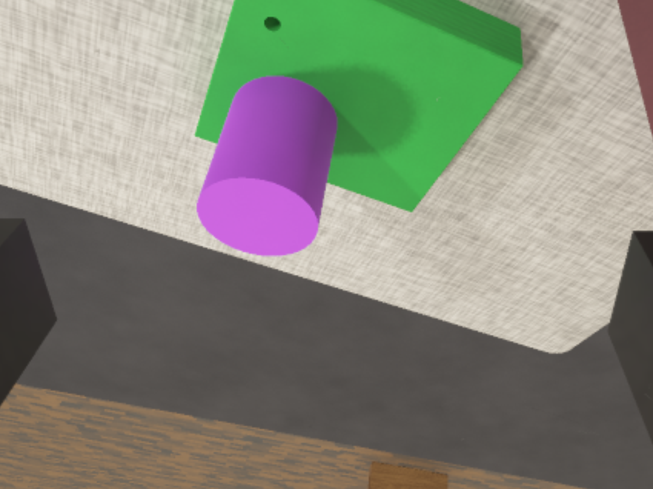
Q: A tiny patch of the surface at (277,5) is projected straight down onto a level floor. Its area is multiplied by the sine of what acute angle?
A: 90 deg
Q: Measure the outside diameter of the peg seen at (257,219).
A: 0.035 meters
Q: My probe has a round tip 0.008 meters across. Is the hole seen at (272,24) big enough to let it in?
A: no
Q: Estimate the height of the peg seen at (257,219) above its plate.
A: 0.044 meters
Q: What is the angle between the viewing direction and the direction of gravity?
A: 53 deg
